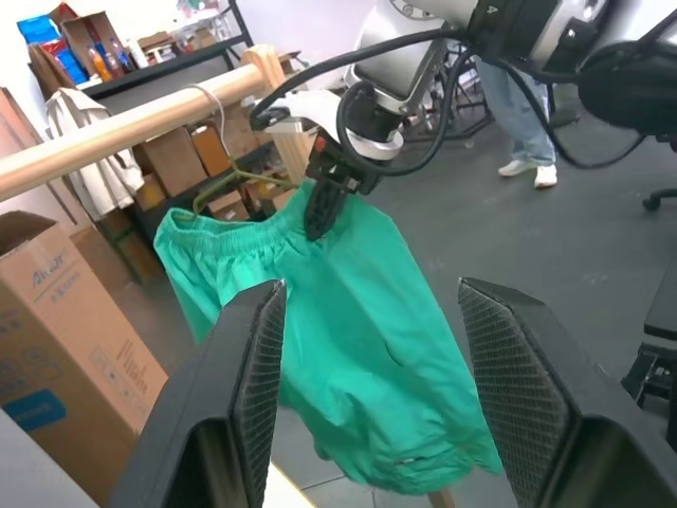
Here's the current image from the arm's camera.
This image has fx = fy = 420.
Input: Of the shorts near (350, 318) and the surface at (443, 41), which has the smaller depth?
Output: The surface at (443, 41).
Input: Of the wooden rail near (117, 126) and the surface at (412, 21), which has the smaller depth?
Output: The surface at (412, 21).
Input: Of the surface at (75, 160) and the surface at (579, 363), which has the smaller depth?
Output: The surface at (579, 363).
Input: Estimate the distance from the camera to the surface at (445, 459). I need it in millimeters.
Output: 416 mm.
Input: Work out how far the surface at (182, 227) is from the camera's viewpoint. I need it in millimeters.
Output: 424 mm.
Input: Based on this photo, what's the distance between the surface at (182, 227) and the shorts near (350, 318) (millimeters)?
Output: 194 mm.
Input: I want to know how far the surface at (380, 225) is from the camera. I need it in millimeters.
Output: 371 mm.
